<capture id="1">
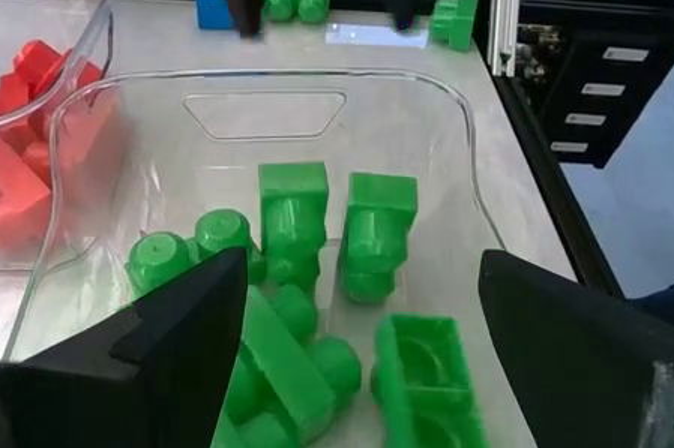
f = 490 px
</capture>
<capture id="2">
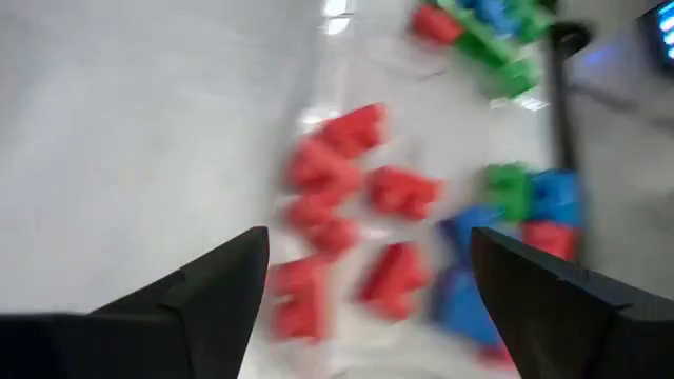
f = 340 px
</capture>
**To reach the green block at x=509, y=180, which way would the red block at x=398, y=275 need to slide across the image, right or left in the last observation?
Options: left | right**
right

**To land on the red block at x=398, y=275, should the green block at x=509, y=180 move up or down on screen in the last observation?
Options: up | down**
down

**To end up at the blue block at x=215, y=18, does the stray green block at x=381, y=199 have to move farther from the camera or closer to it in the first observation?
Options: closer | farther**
farther

